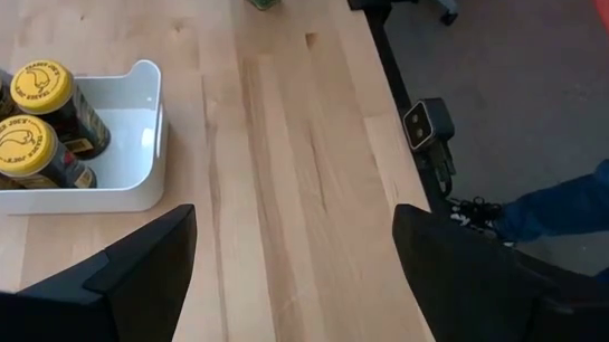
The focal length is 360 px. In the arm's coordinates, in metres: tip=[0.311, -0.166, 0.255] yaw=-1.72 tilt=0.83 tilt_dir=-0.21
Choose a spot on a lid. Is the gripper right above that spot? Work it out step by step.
Lid: at (22, 138)
Going straight down, the gripper lands at: (252, 310)
Gap right in the picture ≈ -0.188 m
Gap up in the picture ≈ 0.113 m
Picture right, in the arm's axes = (cos(yaw), sin(yaw)) = (cos(-1.72), sin(-1.72)) = (-0.149, -0.989)
Picture up, in the arm's axes = (-sin(yaw), cos(yaw)) = (0.989, -0.149)
Move = gap right * picture right + gap up * picture up = -0.188 * (-0.149, -0.989) + 0.113 * (0.989, -0.149) = (0.140, 0.169) m
Goal = tip + move = (0.311, -0.166) + (0.140, 0.169) = (0.451, 0.003) m
Distance to move = sqrt(0.140^2 + 0.169^2) = 0.219 m
Lined up (within 0.02 m)? 0.219 >= 0.02, so no
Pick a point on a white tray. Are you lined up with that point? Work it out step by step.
White tray: at (124, 97)
Going straight down, the gripper lands at: (252, 310)
Gap right in the picture ≈ -0.148 m
Gap up in the picture ≈ 0.217 m
Picture right, in the arm's axes = (cos(yaw), sin(yaw)) = (cos(-1.72), sin(-1.72)) = (-0.149, -0.989)
Picture up, in the arm's axes = (-sin(yaw), cos(yaw)) = (0.989, -0.149)
Move = gap right * picture right + gap up * picture up = -0.148 * (-0.149, -0.989) + 0.217 * (0.989, -0.149) = (0.237, 0.114) m
Goal = tip + move = (0.311, -0.166) + (0.237, 0.114) = (0.548, -0.052) m
Distance to move = sqrt(0.237^2 + 0.114^2) = 0.263 m
Lined up (within 0.02 m)? 0.263 >= 0.02, so no
